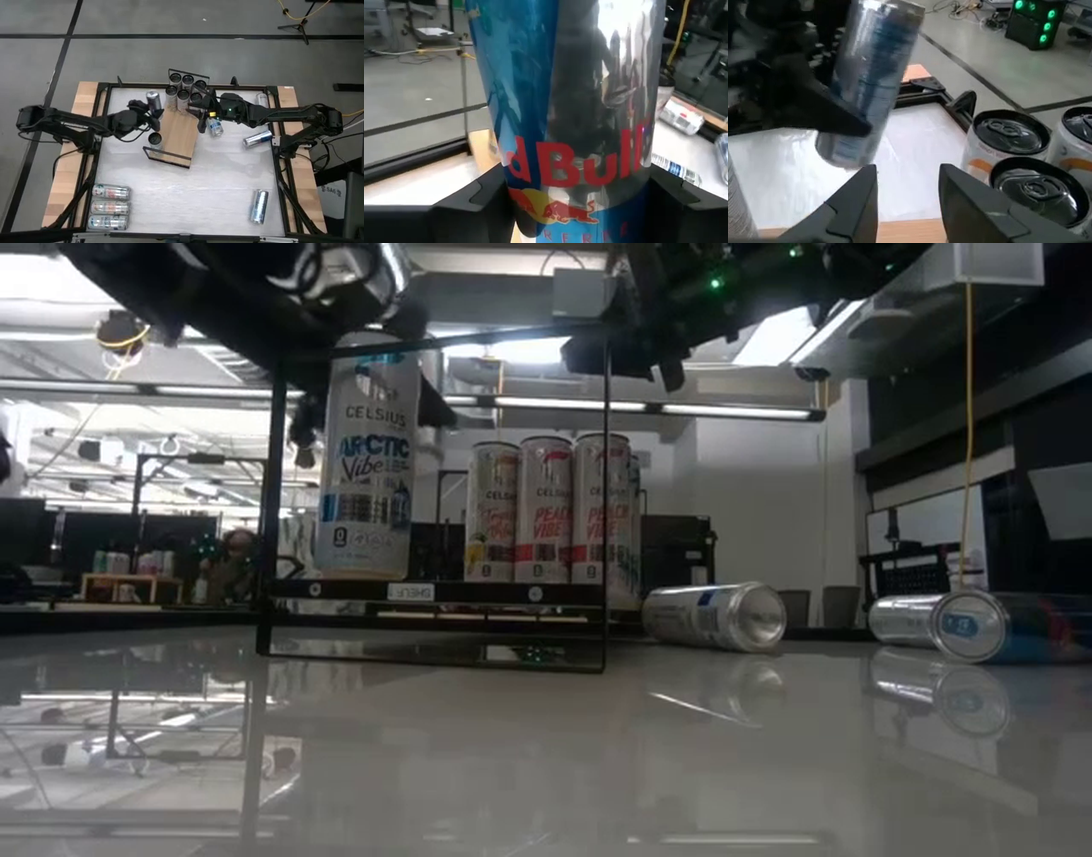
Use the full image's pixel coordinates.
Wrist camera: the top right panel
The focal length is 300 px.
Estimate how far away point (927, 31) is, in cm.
322.3
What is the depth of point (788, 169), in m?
0.468
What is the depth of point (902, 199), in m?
0.417
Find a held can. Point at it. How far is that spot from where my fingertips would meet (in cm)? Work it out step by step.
Where the fingertips would meet: at (908, 183), depth ≈ 10.9 cm
Held can: at (866, 77), depth ≈ 20.9 cm
Ahead = object depth - fingertip depth = 20.9 - 10.9 = 10.0 cm
Right of the fingertips ≈ -1.9 cm
Down from the fingertips ≈ -5.6 cm
Total distance = sqrt(ahead^2 + right^2 + down^2) = sqrt(10.0^2 + (-1.9)^2 + (-5.6)^2) = 11.6 cm
